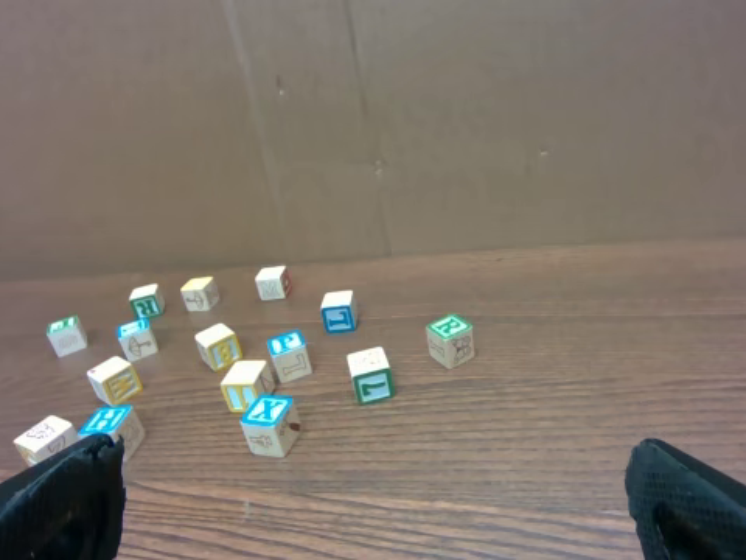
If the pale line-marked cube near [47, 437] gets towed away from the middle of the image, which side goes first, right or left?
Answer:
left
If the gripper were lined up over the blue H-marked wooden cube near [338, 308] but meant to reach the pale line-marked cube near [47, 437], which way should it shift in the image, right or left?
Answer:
left
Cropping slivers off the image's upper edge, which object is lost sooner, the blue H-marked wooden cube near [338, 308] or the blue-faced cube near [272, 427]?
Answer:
the blue H-marked wooden cube
